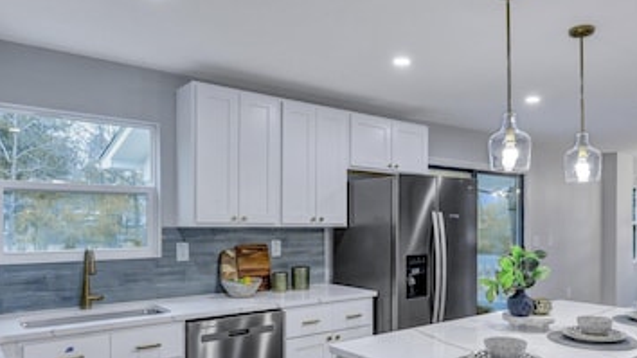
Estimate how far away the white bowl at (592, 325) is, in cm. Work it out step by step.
Opposite edges: (576, 324), (612, 325)
Real size ≈ 15.2 cm
Size in pixels = sqrt((612 - 576)^2 + (325 - 324)^2) = 36 px
Focal length ≈ 520 px
Distance = focal length * real size / size in pixels = 520 * 15.2 / 36 = 219.6 cm
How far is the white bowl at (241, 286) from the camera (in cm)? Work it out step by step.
Opposite edges: (222, 287), (261, 281)
Real size ≈ 26.9 cm
Size in pixels = sqrt((261 - 222)^2 + (287 - 281)^2) = 39 px
Distance = focal length * real size / size in pixels = 520 * 26.9 / 39 = 358.7 cm
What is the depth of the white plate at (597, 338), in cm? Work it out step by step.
Opposite edges: (560, 334), (627, 338)
Real size ≈ 27.8 cm
Size in pixels = sqrt((627 - 560)^2 + (338 - 334)^2) = 67 px
Distance = focal length * real size / size in pixels = 520 * 27.8 / 67 = 215.8 cm
